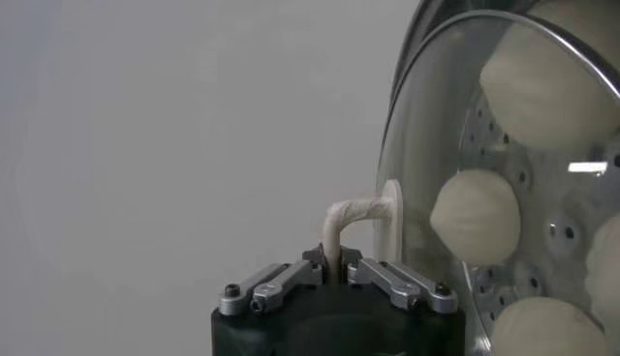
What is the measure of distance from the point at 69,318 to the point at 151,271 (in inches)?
5.17

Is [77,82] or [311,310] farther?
[77,82]

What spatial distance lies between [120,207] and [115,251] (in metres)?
0.062

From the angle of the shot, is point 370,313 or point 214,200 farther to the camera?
point 214,200

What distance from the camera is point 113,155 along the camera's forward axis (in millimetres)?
449

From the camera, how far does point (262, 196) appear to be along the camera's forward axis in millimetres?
464

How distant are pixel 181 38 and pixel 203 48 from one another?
1.36 inches

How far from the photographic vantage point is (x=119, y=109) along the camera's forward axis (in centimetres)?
44.9

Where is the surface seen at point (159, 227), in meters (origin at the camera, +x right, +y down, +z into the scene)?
(-0.217, 0.069, 0.452)

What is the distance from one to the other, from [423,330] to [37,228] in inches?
20.96

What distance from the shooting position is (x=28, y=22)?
0.441m

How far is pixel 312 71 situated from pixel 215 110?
0.152 m

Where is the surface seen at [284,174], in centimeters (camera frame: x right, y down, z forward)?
(-4.0, -0.7, 46.6)

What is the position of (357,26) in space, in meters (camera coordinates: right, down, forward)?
(0.068, -0.224, 0.466)

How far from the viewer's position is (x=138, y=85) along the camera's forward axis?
0.450 meters

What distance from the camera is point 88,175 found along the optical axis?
0.447 meters

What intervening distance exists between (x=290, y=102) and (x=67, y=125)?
316 millimetres

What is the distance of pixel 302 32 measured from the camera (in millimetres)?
463

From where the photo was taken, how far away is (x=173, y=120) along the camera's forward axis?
454 mm

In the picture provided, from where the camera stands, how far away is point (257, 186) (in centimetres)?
46.4

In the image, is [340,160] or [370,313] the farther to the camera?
[340,160]
